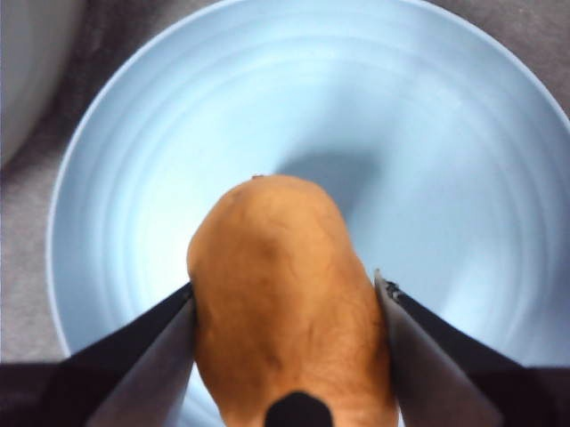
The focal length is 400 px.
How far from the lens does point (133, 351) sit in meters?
0.084

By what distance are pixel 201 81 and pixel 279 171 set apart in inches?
1.75

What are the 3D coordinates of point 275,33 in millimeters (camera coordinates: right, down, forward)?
(-6, -64, 143)

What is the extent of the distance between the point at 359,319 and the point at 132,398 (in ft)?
0.174

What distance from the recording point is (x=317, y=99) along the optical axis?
153 mm

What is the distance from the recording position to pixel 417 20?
5.27 inches

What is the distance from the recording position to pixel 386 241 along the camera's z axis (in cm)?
15.8

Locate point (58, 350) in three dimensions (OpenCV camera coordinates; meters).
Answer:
(-0.108, 0.064, 0.186)

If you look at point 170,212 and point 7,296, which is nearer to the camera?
point 170,212

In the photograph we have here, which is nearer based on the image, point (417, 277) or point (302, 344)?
point (302, 344)

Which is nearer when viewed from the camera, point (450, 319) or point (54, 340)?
point (450, 319)

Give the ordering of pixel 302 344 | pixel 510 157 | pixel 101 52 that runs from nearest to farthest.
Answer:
1. pixel 302 344
2. pixel 510 157
3. pixel 101 52

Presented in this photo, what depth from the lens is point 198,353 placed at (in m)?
0.109

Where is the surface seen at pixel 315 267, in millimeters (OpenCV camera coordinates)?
(6, 13, 98)

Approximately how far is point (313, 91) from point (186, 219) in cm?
7.2

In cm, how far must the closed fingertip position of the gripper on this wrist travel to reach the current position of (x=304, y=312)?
4.1

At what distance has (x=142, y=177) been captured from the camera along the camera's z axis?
160 millimetres

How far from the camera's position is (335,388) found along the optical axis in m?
0.089

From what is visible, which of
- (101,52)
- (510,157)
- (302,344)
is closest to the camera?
(302,344)

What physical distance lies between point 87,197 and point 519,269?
167 millimetres

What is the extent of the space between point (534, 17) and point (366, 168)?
8.3cm

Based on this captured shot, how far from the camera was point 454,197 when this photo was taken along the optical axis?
15.4 centimetres

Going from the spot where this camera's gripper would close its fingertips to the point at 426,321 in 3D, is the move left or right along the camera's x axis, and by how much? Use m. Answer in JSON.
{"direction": "right", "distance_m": 0.034}

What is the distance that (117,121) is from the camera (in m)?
0.149

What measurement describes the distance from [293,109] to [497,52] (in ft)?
0.233

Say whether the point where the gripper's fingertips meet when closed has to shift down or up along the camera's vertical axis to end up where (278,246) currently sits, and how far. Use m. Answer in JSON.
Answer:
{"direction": "up", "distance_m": 0.017}

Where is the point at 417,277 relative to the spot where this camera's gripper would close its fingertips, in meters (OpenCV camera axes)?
(0.050, 0.000, 0.025)
